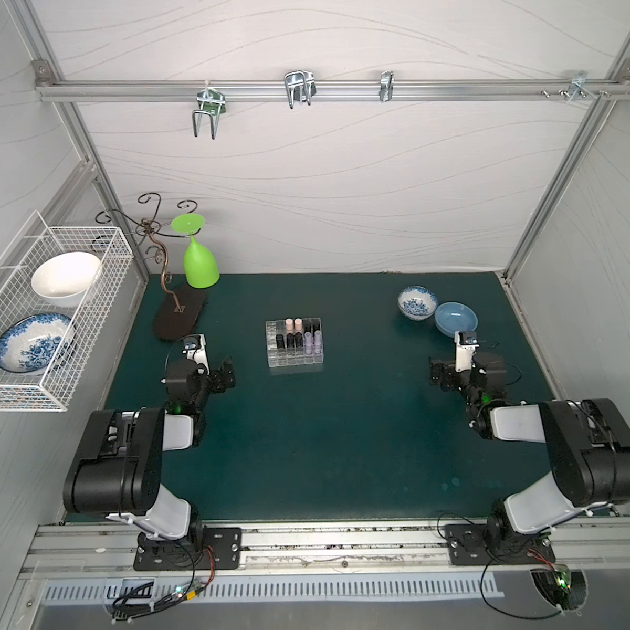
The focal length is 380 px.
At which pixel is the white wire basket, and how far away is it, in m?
(27, 333), 0.654 m
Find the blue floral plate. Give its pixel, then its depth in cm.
(28, 344), 65.4 cm
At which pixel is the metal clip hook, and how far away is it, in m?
(385, 92), 0.799 m
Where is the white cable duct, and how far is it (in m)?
(480, 586), 0.663 m
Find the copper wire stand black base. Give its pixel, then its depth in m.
(174, 320), 1.104 m
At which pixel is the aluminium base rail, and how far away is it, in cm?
(271, 548), 75.8 cm
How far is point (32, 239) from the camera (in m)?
0.740
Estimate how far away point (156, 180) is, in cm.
100.8
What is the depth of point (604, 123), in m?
0.888
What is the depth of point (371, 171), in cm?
100.2
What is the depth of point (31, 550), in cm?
74.8
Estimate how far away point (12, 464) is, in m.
0.704
